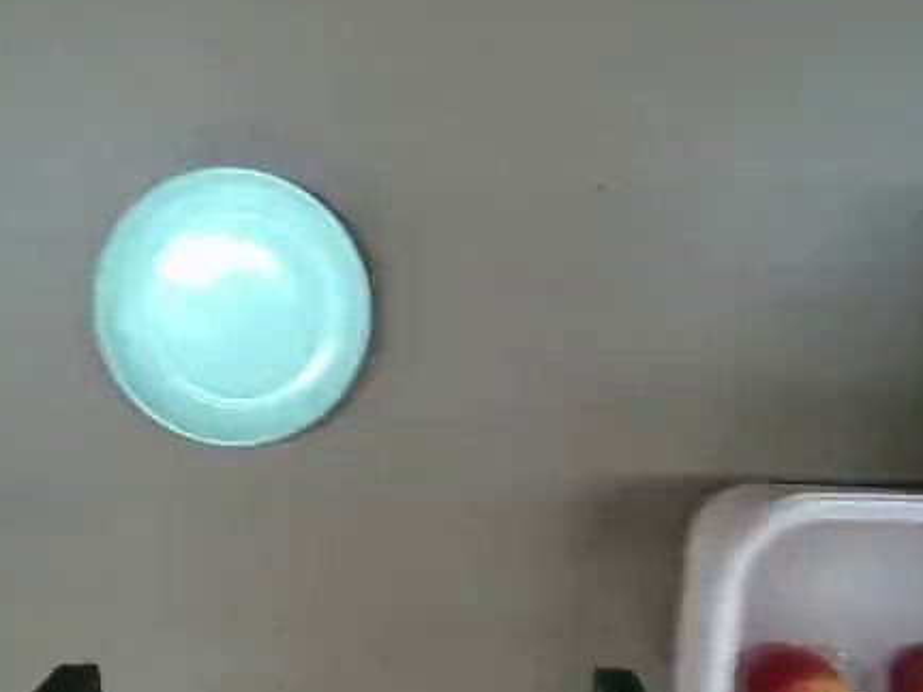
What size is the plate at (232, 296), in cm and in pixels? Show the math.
True span: about 20.2 cm
Edge pixels: (95, 306), (371, 306)
Span in the image = 371 - 95 = 276 px
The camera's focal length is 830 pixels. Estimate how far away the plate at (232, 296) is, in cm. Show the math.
Depth = focal length * true span / span in the image = 830 * 20.2 / 276 = 60.7 cm
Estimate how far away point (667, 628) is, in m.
0.65
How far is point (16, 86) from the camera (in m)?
0.60
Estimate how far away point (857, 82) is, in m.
0.58
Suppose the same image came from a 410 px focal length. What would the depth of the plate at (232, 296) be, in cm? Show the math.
Depth = focal length * true span / span in the image = 410 * 20.2 / 276 = 30.0 cm
